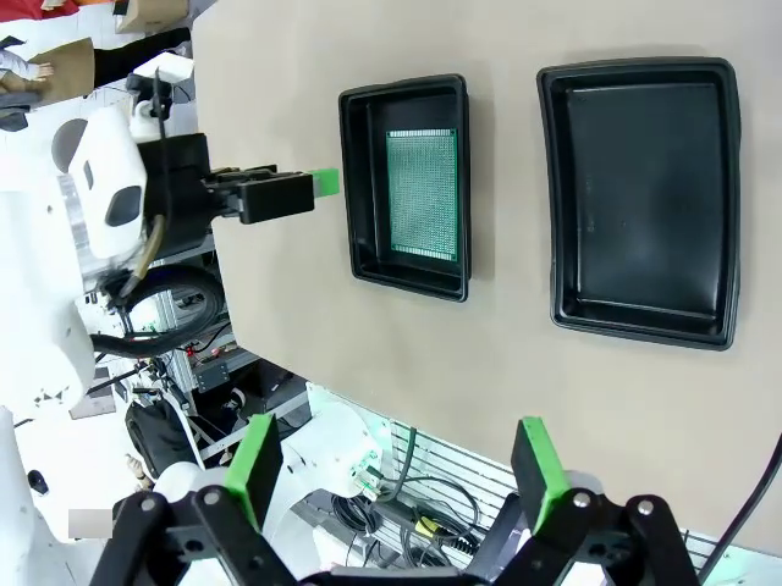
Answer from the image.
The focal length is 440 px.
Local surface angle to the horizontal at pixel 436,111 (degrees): 1
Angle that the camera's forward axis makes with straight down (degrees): 46
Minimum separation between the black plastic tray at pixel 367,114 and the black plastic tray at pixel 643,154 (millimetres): 61
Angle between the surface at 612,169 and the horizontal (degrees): 0
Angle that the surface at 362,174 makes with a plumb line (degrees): 12
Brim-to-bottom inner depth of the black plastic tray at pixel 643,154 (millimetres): 32
